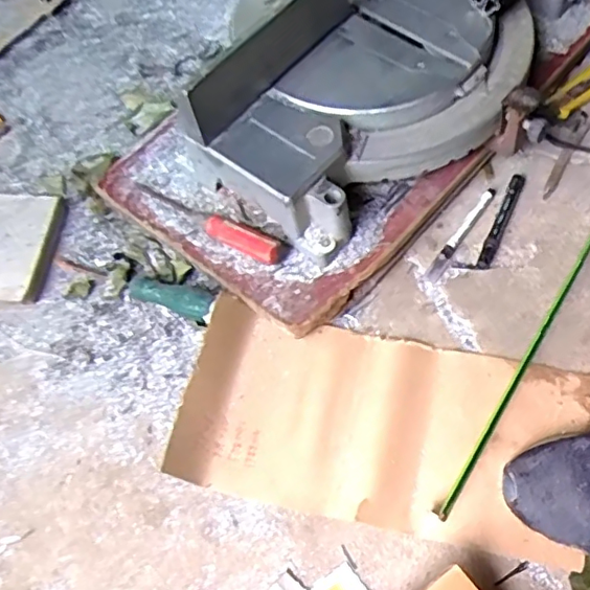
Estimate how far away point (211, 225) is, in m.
0.626
